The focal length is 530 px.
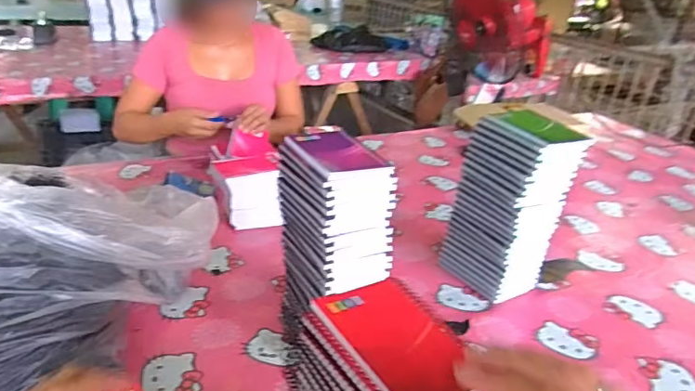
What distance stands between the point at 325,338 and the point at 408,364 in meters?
0.06

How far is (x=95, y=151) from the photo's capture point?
7.853 ft

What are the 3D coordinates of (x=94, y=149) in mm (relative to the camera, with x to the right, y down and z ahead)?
(-1203, -221, 2440)

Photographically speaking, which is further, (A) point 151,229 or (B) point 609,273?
(B) point 609,273

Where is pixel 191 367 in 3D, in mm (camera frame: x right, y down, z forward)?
(-204, 225, 680)

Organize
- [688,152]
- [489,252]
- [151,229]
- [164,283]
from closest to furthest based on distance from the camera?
1. [151,229]
2. [164,283]
3. [489,252]
4. [688,152]

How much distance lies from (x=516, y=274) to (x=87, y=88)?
1.84m

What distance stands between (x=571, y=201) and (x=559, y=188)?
56.3 cm

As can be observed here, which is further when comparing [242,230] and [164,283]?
[242,230]

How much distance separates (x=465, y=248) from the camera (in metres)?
0.90

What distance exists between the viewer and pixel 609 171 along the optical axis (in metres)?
1.51

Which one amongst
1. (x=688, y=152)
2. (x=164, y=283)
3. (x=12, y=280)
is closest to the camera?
(x=12, y=280)

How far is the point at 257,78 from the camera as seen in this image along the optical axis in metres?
1.39

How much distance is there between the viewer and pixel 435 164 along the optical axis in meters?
1.42

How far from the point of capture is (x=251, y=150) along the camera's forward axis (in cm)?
119.0

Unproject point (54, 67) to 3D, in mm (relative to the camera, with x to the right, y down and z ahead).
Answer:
(-1301, -569, 2269)

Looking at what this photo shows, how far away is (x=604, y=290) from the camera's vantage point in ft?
3.15

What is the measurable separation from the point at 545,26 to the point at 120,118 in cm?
167.3

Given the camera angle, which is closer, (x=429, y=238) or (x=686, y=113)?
(x=429, y=238)

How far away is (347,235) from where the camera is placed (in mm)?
613

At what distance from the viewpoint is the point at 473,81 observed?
257.7 cm

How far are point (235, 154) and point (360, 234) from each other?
0.63 metres

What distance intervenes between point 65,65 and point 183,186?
1676mm
